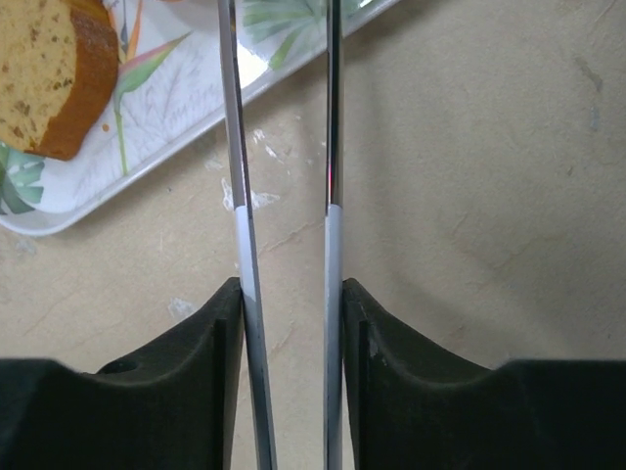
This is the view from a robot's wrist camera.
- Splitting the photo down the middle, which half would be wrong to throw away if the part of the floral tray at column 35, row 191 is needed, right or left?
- Left.
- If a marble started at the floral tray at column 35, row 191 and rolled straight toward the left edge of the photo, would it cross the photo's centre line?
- No.
